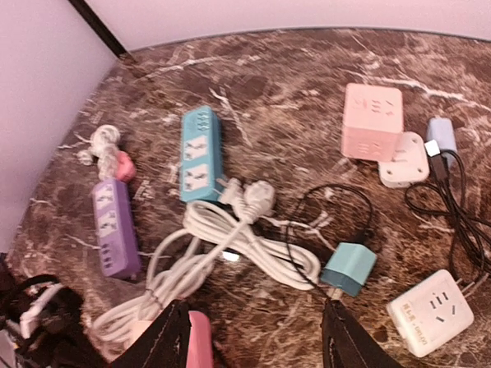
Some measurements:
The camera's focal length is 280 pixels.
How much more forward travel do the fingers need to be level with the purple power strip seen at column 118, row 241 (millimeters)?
215 millimeters.

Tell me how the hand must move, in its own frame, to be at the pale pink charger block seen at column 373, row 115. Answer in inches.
4.5 inches right, 1.0 inches up, 7.7 inches forward.

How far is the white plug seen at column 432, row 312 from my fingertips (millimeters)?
172 millimeters.

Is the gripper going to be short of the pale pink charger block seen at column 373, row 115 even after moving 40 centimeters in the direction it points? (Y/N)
N.

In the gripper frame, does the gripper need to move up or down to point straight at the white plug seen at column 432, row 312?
Down.

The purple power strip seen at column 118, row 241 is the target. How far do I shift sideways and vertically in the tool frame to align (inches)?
7.6 inches left, 6.0 inches down.

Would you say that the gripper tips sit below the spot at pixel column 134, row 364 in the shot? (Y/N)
N.

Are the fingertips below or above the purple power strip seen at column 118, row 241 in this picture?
Below.

